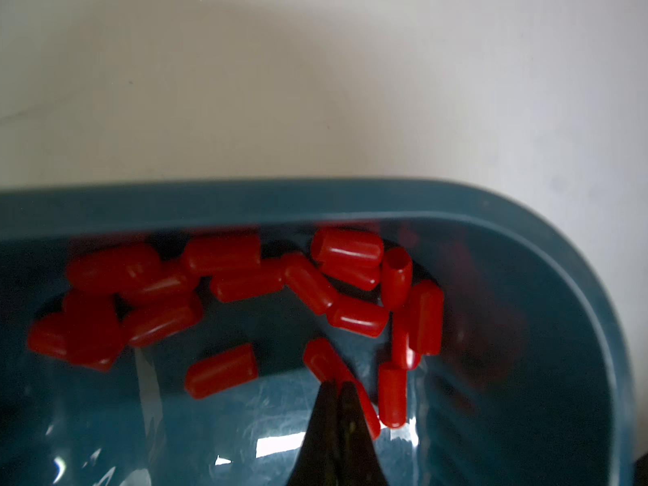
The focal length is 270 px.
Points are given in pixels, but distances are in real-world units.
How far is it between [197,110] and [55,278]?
65mm

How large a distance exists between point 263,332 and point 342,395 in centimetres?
3.7

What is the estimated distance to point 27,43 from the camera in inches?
3.44

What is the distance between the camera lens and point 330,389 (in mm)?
88

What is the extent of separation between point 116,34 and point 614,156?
0.210 metres

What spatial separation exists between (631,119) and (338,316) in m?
0.165

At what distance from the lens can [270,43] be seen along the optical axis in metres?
0.097

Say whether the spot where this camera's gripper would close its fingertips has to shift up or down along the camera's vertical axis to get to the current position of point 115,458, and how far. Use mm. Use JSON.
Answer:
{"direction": "down", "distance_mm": 21}

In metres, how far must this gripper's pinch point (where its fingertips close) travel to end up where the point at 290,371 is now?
0.023

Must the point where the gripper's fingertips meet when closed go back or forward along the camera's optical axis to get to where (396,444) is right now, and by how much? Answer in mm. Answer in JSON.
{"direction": "forward", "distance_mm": 23}

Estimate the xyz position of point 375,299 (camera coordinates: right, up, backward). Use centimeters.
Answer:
(2.1, -2.1, -10.6)

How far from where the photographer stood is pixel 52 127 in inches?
3.56

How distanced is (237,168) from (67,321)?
66mm

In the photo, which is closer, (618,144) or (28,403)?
(28,403)

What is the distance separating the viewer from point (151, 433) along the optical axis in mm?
102

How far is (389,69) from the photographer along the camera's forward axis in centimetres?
10.3

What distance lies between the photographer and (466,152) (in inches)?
4.38

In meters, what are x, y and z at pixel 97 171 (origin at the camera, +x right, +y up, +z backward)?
(-0.074, 0.022, -0.093)

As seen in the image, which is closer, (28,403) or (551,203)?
(28,403)

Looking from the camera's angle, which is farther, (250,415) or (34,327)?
(250,415)

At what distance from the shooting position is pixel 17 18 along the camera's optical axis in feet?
0.283

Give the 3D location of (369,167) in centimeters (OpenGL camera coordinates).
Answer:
(1.8, 2.8, -10.6)

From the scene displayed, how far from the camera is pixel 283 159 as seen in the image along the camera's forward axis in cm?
10.1

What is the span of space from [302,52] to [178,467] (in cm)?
15.1

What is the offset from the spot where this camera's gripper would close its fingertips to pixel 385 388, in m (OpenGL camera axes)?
(0.020, -0.005, -0.013)
